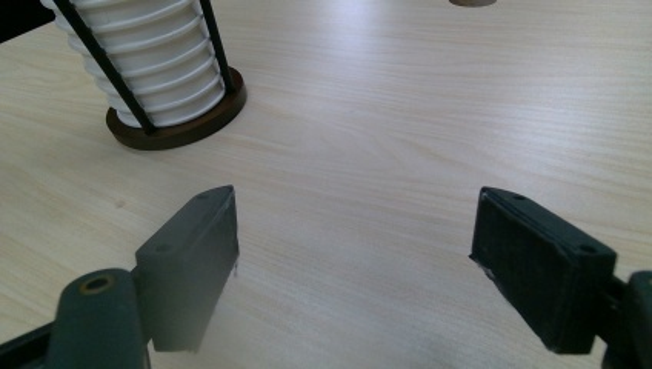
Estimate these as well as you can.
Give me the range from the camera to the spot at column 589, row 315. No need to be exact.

About 7 cm

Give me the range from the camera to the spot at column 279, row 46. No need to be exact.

About 33 cm

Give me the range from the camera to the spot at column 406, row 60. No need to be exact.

About 28 cm

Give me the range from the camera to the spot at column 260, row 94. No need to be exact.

About 27 cm

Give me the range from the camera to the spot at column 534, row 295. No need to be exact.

About 8 cm

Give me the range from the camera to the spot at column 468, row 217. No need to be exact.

About 17 cm

